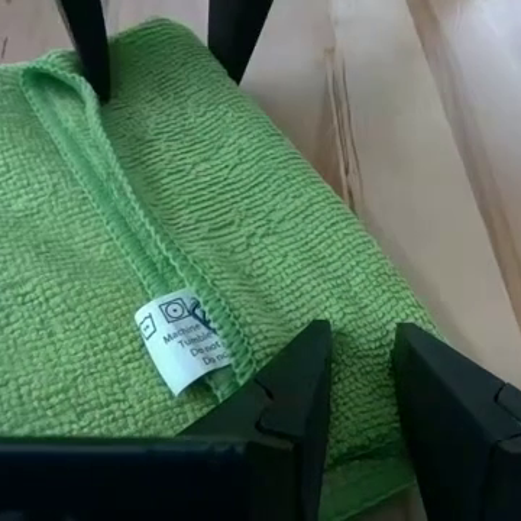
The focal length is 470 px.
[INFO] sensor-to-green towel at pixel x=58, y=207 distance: 123 mm
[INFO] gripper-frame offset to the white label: 42 mm left, 4 mm up, 6 mm back
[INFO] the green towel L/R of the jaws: Left
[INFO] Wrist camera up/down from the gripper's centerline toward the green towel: Up
